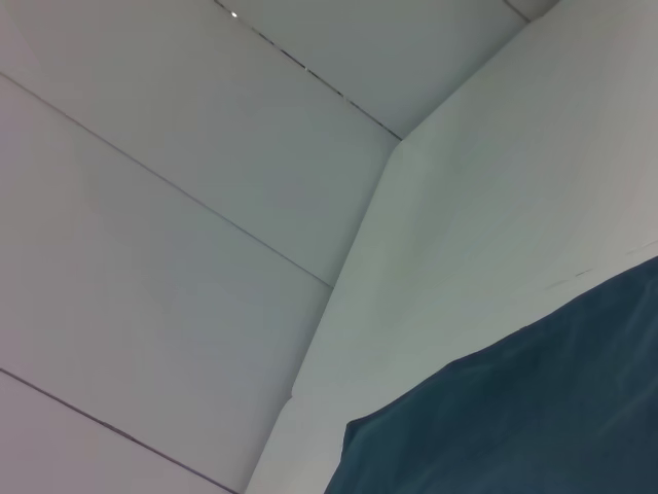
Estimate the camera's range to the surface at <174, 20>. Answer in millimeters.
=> 1132 millimeters
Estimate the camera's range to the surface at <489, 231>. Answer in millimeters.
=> 684 millimeters
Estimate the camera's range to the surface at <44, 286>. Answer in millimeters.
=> 892 millimeters
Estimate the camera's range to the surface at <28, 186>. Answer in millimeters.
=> 929 millimeters
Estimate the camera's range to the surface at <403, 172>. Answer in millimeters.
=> 1098 millimeters
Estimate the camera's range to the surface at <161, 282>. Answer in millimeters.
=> 964 millimeters
